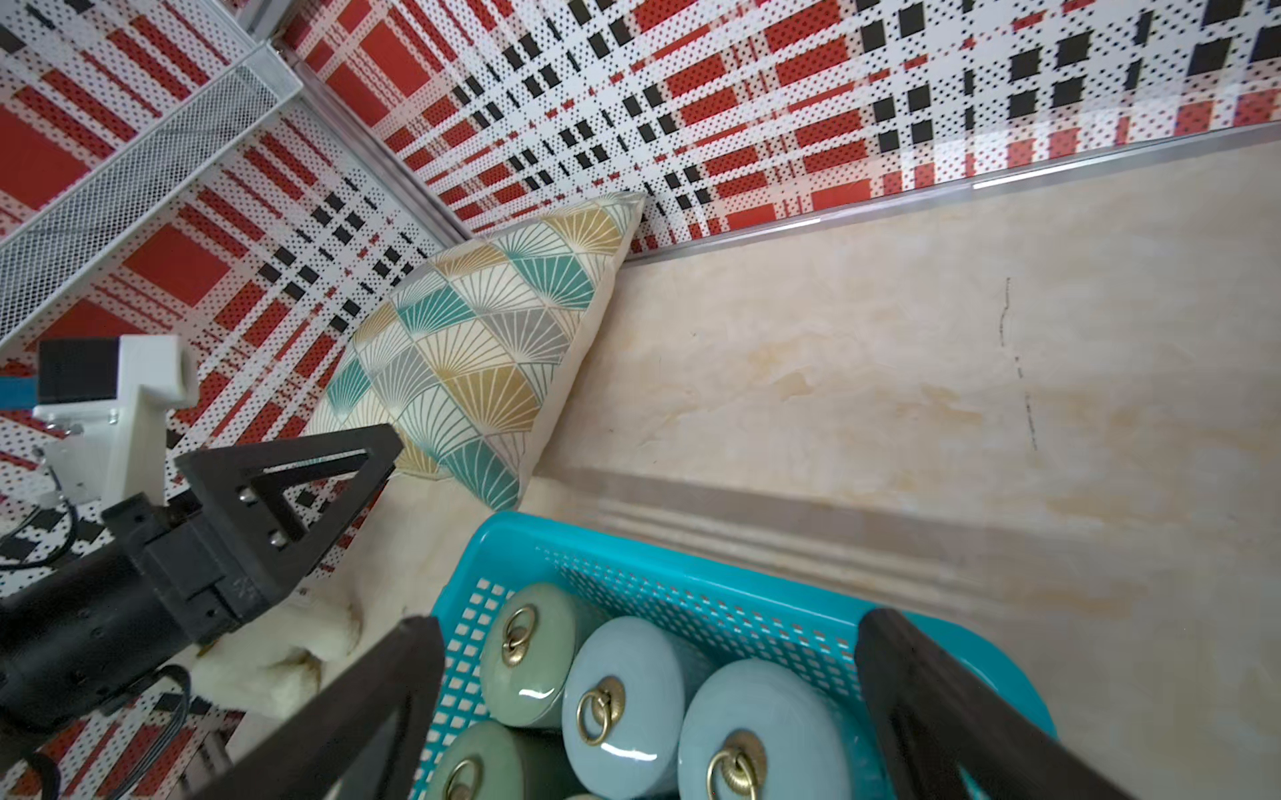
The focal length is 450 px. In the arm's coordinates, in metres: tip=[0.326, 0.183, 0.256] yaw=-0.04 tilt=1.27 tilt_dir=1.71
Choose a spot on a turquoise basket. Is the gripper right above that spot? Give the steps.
Turquoise basket: at (749, 615)
Spot straight below the gripper: (818, 751)
Offset right in the picture: about -0.023 m
Offset up in the picture: about 0.057 m
Picture right, in the arm's axes = (cos(yaw), sin(yaw)) = (cos(-0.04), sin(-0.04)) = (0.999, -0.040)
Picture up, in the arm's axes = (-sin(yaw), cos(yaw)) = (0.040, 0.999)
Move = offset right * picture right + offset up * picture up = -0.023 * (0.999, -0.040) + 0.057 * (0.040, 0.999) = (-0.021, 0.058) m
New position = tip + move = (0.326, 0.183) + (-0.021, 0.058) = (0.305, 0.241) m
Length of the move = sqrt((-0.021)^2 + 0.058^2) = 0.062 m
Lined up (within 0.02 m)? 0.062 >= 0.02, so no
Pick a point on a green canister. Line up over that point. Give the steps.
Green canister: at (544, 623)
Spot straight below the gripper: (818, 751)
Offset right in the picture: about -0.161 m
Offset up in the picture: about 0.072 m
Picture right, in the arm's axes = (cos(yaw), sin(yaw)) = (cos(-0.04), sin(-0.04)) = (0.999, -0.040)
Picture up, in the arm's axes = (-sin(yaw), cos(yaw)) = (0.040, 0.999)
Move = offset right * picture right + offset up * picture up = -0.161 * (0.999, -0.040) + 0.072 * (0.040, 0.999) = (-0.158, 0.078) m
New position = tip + move = (0.326, 0.183) + (-0.158, 0.078) = (0.168, 0.261) m
Length of the move = sqrt((-0.158)^2 + 0.078^2) = 0.176 m
Already lined up (within 0.02 m)? 0.176 >= 0.02, so no
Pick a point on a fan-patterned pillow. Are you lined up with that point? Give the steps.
Fan-patterned pillow: at (460, 362)
Spot straight below the gripper: (818, 751)
Offset right in the picture: about -0.268 m
Offset up in the picture: about 0.307 m
Picture right, in the arm's axes = (cos(yaw), sin(yaw)) = (cos(-0.04), sin(-0.04)) = (0.999, -0.040)
Picture up, in the arm's axes = (-sin(yaw), cos(yaw)) = (0.040, 0.999)
Move = offset right * picture right + offset up * picture up = -0.268 * (0.999, -0.040) + 0.307 * (0.040, 0.999) = (-0.255, 0.317) m
New position = tip + move = (0.326, 0.183) + (-0.255, 0.317) = (0.071, 0.500) m
Length of the move = sqrt((-0.255)^2 + 0.317^2) = 0.407 m
Lined up (within 0.02 m)? 0.407 >= 0.02, so no
